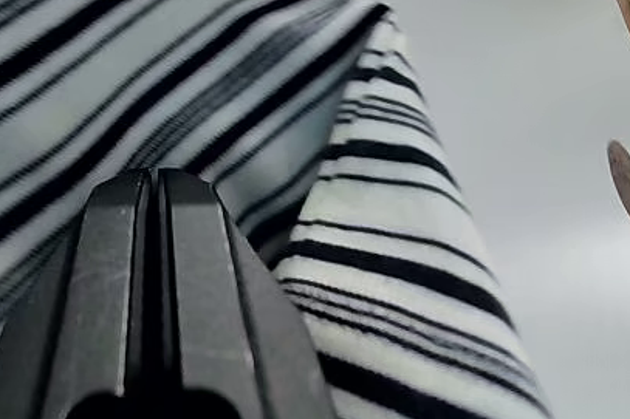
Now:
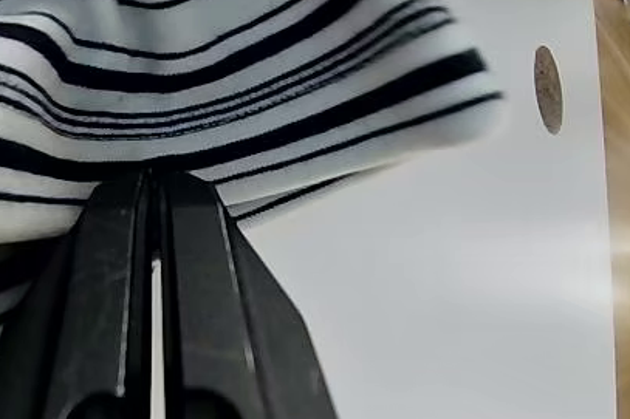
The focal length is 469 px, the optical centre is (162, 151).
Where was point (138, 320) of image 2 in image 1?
on the gripper
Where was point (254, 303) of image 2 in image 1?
on the gripper
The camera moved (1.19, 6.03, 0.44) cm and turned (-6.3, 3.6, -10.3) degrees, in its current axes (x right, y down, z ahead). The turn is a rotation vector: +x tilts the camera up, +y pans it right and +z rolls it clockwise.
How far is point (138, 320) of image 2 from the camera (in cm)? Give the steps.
Same point in image 1: it moves with the camera, so can't triangulate
Depth: about 6.2 cm
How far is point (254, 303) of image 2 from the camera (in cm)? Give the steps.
Same point in image 1: it moves with the camera, so can't triangulate
Depth: about 6.3 cm
